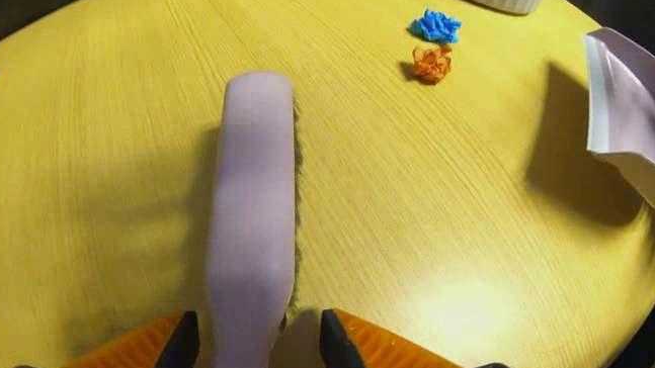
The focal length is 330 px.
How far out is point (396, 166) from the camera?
0.21m

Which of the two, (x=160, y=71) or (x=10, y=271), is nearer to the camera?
(x=10, y=271)

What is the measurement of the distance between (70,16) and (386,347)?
0.54 metres

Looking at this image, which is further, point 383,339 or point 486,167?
point 486,167

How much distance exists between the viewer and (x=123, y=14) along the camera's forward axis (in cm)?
28.6

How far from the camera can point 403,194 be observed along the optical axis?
0.660 feet

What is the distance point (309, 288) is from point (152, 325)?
0.09 metres

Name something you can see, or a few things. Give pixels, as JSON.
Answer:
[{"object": "round wooden table", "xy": [59, 205]}, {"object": "dustpan", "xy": [641, 124]}, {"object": "lilac broom", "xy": [251, 205]}]

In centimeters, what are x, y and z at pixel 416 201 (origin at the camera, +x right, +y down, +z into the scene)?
(5.7, 1.3, 20.0)

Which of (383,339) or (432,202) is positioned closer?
(383,339)

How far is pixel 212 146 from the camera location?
8.05 inches

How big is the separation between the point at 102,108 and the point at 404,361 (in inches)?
11.14

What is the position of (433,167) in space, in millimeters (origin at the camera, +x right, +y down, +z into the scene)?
(73, -12, 213)

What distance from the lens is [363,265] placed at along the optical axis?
6.99 inches

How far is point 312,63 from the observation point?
0.25 metres

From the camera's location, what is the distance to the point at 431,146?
0.728 ft

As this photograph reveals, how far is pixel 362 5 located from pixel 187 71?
211 millimetres

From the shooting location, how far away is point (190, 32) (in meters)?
0.27
